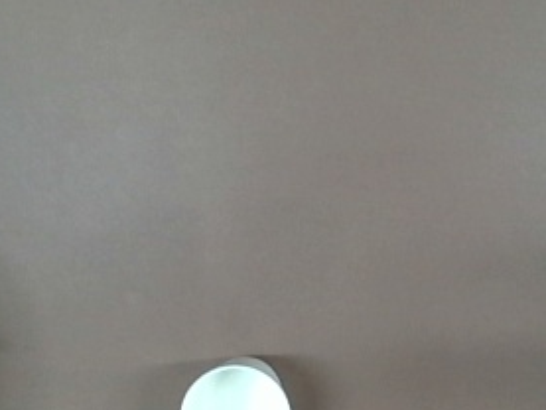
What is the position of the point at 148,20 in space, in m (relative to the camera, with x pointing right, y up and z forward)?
(-0.094, 0.140, 0.608)

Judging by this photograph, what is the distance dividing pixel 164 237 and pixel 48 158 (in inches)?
4.24

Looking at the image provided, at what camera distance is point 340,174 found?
0.602 metres

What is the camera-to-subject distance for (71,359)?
61.2 cm

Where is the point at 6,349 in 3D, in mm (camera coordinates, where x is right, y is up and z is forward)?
(-210, -116, 614)

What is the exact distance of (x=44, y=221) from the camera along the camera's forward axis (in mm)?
612

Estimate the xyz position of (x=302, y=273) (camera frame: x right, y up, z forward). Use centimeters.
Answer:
(2.4, -5.5, 60.4)

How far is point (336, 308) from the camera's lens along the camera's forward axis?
603 millimetres

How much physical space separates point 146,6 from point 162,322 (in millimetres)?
244

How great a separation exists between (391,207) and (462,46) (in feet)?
0.450

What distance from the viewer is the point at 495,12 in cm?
59.7

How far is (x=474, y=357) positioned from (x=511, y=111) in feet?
0.650

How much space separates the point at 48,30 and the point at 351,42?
0.762 feet

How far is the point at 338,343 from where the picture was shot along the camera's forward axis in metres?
0.603

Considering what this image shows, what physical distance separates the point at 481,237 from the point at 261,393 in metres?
0.218

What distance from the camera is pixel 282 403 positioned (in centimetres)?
51.6

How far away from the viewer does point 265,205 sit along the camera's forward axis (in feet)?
1.984

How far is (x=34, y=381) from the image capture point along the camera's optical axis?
61.3 centimetres
